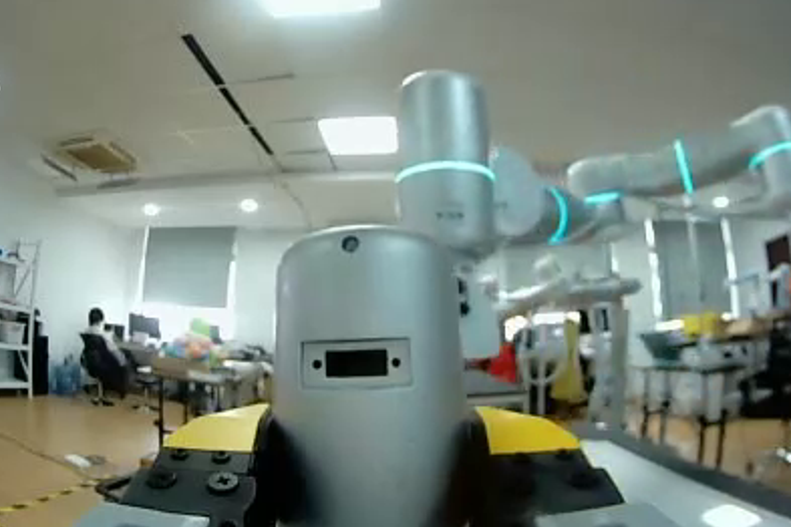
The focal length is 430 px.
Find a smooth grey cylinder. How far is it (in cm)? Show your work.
Position in the image: (443, 137)
Edge pixels: (401, 162), (488, 162)
Apparent span = 488 − 401 = 87 px
Physical span ≈ 8.2 cm
Depth = focal length × physical span ÷ apparent span = 430 × 8.2 ÷ 87 = 40.5 cm
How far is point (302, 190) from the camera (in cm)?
449.0
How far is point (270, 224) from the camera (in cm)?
537.6
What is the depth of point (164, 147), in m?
3.62
